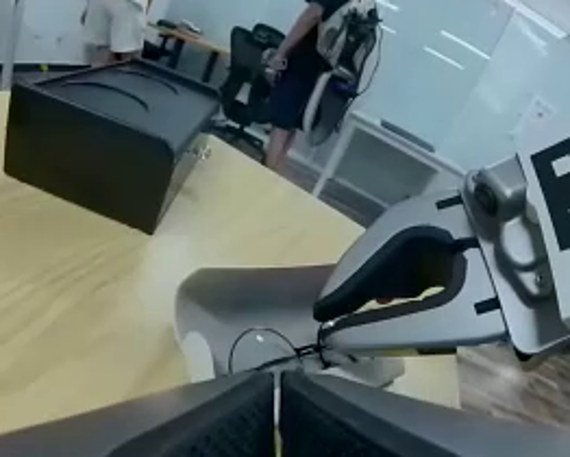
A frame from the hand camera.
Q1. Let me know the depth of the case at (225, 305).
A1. 223 mm

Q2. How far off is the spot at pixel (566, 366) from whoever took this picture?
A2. 2084 mm

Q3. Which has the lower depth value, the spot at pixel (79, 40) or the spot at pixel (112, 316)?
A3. The spot at pixel (112, 316)

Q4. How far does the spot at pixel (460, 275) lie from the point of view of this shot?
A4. 166 mm

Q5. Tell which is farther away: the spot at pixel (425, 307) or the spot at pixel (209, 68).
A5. The spot at pixel (209, 68)

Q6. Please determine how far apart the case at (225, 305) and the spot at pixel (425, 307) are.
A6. 129 mm

